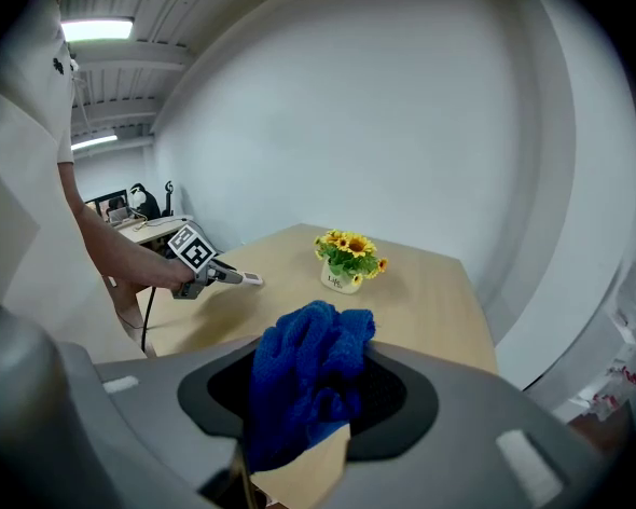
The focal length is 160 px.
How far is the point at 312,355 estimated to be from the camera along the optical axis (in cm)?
7.6

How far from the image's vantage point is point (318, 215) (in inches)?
40.38

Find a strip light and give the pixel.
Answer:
(97, 31)

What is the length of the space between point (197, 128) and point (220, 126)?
52.2cm

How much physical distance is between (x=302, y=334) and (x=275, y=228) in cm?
124.8

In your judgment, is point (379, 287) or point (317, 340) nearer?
point (317, 340)

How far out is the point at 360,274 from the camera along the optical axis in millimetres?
404

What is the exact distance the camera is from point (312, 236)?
88.5 cm

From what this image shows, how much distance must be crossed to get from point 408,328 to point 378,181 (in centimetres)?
70.1

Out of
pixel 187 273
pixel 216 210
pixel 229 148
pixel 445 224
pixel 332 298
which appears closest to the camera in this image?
pixel 187 273

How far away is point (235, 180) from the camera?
1.281m

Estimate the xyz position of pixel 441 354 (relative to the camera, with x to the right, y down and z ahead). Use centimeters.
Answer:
(26.0, 20.6, 26.2)

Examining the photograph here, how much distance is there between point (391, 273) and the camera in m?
0.557

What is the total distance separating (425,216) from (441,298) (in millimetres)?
456

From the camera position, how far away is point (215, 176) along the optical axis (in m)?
1.409

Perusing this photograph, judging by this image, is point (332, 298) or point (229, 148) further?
point (229, 148)

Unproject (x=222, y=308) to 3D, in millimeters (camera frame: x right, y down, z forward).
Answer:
(-244, 139, 369)

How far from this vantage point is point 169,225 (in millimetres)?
1064
